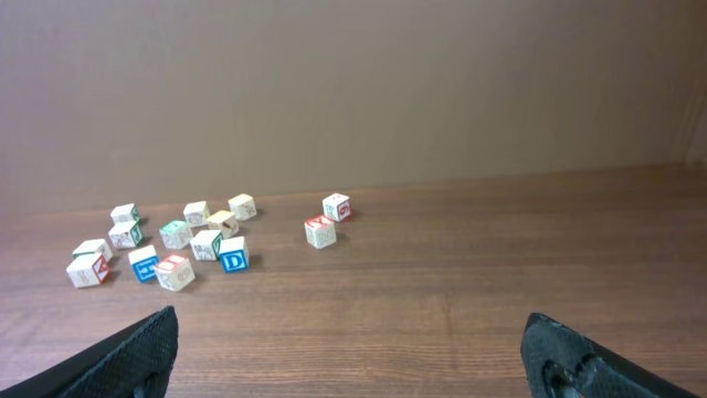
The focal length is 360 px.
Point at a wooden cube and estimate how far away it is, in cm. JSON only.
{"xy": [86, 270], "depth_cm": 44.1}
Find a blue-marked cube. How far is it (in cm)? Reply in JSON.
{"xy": [234, 249], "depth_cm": 43.7}
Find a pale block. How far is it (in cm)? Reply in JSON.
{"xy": [175, 232], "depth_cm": 50.0}
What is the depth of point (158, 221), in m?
0.600
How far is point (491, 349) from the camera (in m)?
0.300
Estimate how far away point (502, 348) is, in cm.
30.0
